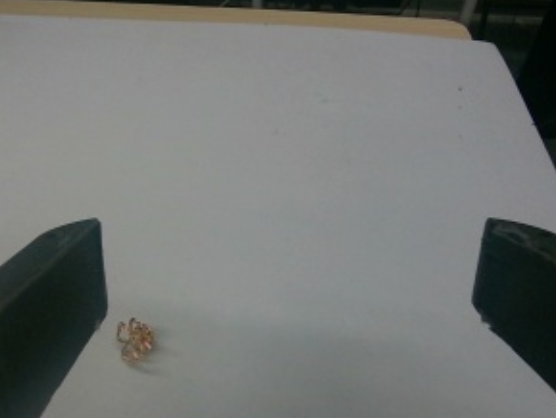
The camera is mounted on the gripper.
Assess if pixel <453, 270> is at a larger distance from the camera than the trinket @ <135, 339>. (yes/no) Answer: yes
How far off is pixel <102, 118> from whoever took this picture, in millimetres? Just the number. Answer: 286
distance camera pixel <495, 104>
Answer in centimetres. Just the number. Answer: 30.8
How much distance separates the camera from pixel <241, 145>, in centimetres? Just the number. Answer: 26.8
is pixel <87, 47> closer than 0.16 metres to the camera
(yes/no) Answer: no
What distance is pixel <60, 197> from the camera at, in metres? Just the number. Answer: 0.231
